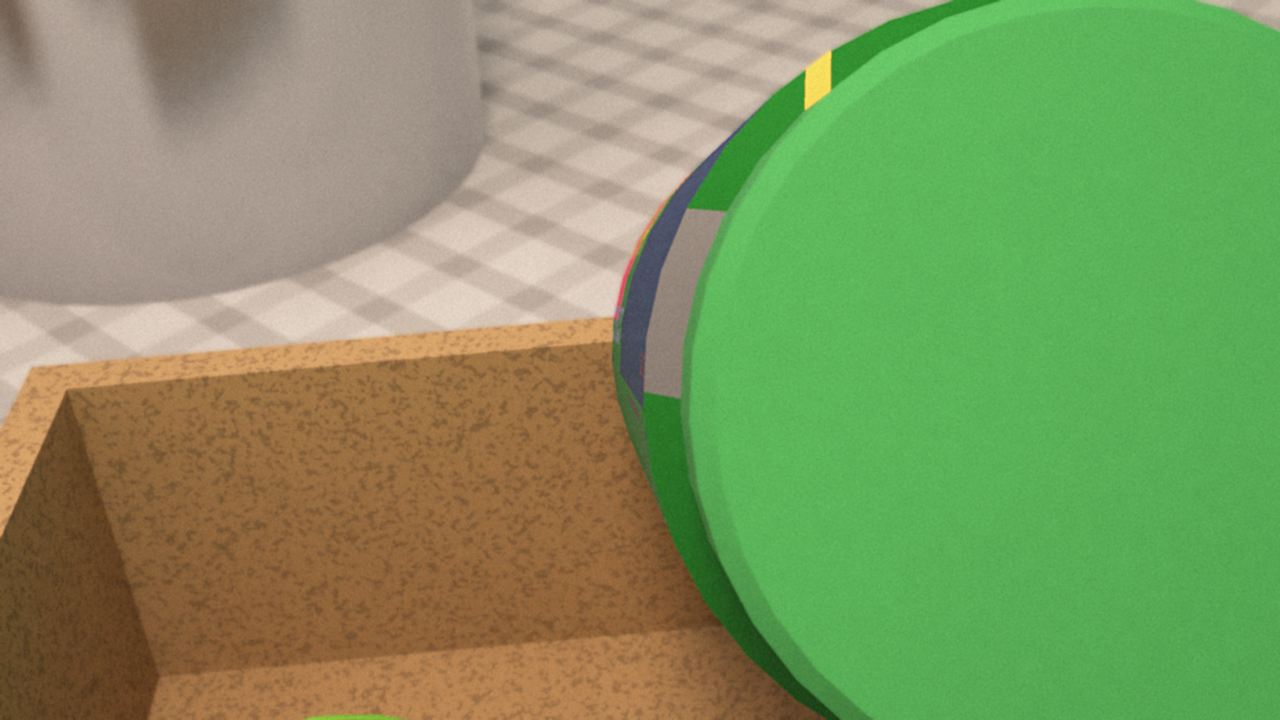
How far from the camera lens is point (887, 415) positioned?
0.13 metres

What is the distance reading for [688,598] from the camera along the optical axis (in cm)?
31.5

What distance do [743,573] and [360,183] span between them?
1.141 feet

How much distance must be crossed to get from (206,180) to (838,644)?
340 millimetres

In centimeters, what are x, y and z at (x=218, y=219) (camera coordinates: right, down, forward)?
(-12.1, -4.0, 44.3)

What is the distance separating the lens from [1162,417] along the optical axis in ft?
0.44

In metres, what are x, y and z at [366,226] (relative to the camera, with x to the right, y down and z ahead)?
(-0.084, -0.041, 0.470)

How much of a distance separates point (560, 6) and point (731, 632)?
51.9 cm

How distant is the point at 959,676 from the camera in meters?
0.14

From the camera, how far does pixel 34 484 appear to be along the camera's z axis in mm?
259

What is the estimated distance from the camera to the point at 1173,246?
0.14 m

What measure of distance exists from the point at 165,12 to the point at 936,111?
0.32m

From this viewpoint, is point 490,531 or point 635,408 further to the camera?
point 490,531

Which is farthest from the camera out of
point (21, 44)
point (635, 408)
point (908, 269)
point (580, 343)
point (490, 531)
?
point (21, 44)

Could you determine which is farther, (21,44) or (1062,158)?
(21,44)

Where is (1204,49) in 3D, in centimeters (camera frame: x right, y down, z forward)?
(4.9, -2.7, 13.4)

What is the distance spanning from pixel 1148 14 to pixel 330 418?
0.614 ft

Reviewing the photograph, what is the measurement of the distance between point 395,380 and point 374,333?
0.15 meters

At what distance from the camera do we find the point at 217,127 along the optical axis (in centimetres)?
42.9

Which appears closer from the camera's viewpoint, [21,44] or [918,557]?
[918,557]

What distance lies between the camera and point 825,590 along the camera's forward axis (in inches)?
5.30

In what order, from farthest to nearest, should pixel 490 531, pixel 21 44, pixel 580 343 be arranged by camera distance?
pixel 21 44 → pixel 490 531 → pixel 580 343

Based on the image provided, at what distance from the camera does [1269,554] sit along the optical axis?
13.6 cm
